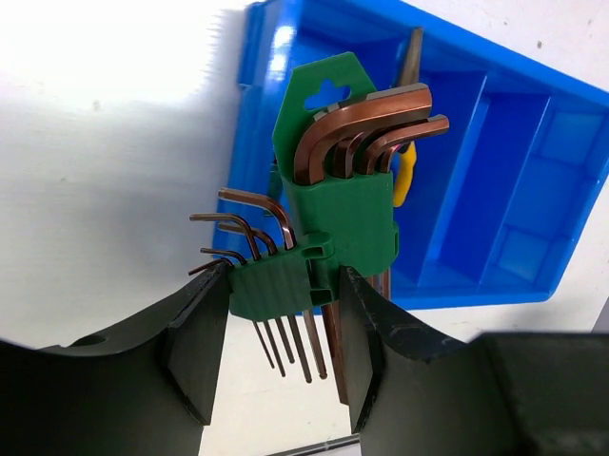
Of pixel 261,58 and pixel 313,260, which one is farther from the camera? Of pixel 313,260 and pixel 261,58, the camera is farther from pixel 261,58.
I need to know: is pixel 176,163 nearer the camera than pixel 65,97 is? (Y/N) N
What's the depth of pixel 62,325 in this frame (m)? In this image, the depth of pixel 62,325 is roughly 0.274 m.
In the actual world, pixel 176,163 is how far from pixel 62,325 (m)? The distance from pixel 176,163 to pixel 62,325 is 0.147 m.
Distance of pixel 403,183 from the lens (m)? The estimated depth of pixel 403,183 from the camera is 0.311 m.
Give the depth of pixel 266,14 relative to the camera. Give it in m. From the look of it, pixel 266,14 is 0.222 m from the camera.
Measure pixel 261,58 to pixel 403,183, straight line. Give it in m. The Euclidean distance from pixel 261,58 to pixel 403,183 measures 0.157 m.
